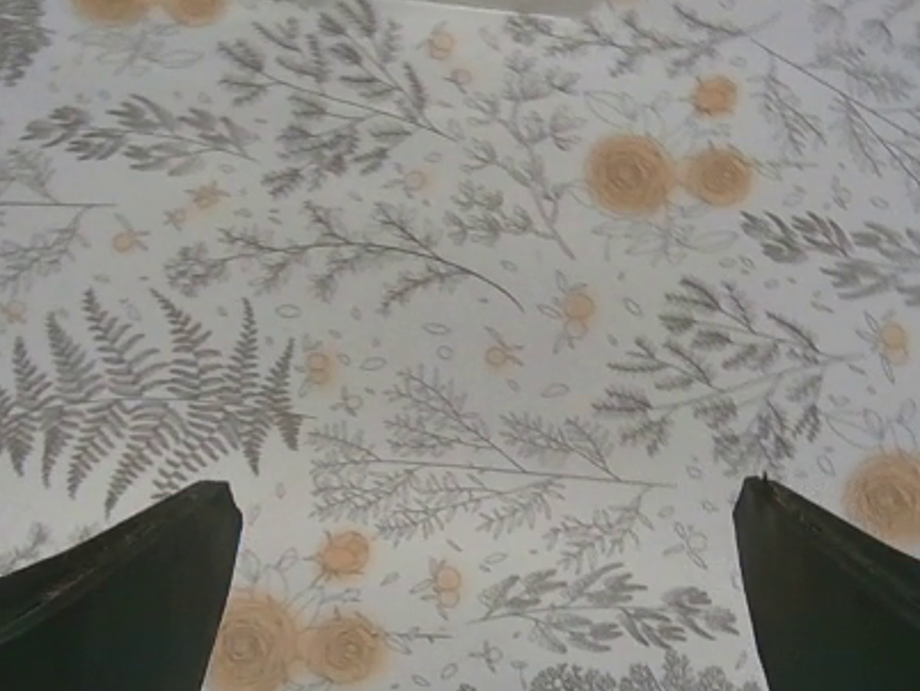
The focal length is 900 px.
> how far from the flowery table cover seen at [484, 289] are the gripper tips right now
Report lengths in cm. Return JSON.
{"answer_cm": 25.8}
